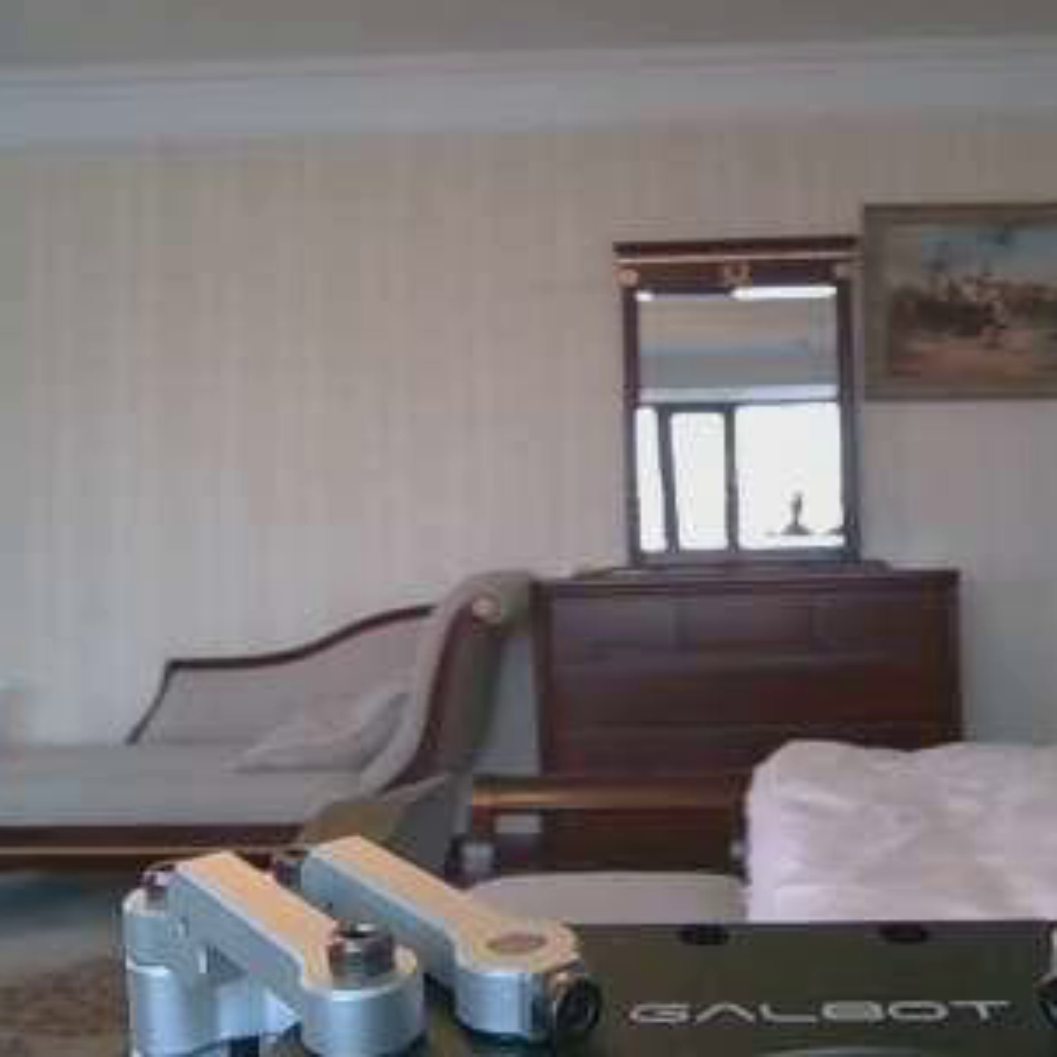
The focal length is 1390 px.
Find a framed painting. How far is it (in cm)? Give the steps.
Location: (995, 302)
Opposite edges: (994, 204), (994, 397)
Apparent size = 397 − 204 = 193 px
True size ≈ 57.7 cm
Depth = focal length × true size / apparent size = 1390 × 57.7 / 193 = 415.6 cm
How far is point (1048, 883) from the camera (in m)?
1.331
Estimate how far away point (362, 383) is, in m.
4.087
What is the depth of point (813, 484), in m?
4.073
